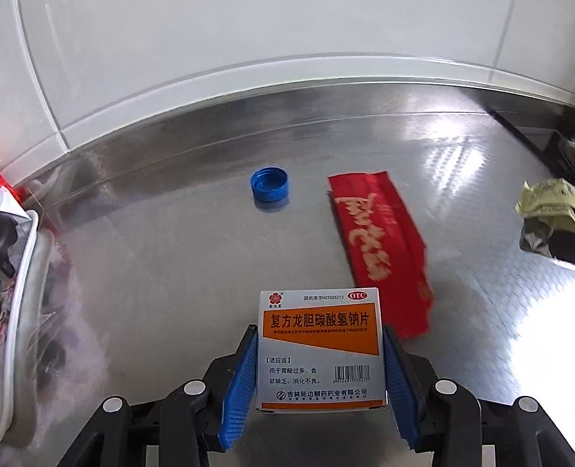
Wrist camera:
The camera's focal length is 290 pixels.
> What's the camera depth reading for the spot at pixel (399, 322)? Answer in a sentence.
The camera sees the spot at pixel (399, 322) at a depth of 155 mm.
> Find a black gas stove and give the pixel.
I can't spot any black gas stove.
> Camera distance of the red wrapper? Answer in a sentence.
The red wrapper appears at a camera distance of 184 mm.
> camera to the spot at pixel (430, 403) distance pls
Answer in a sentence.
Seen from the camera, the spot at pixel (430, 403) lies at a depth of 64 mm.
